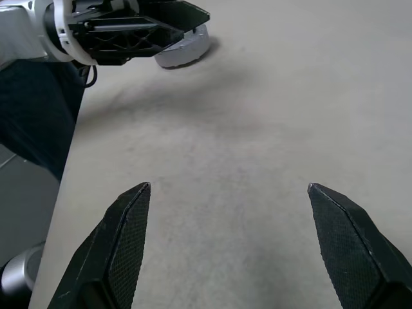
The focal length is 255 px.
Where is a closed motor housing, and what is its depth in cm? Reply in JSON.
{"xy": [183, 47], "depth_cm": 32.6}
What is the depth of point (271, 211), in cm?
17.2
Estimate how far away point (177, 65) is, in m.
0.346
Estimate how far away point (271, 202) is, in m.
0.176
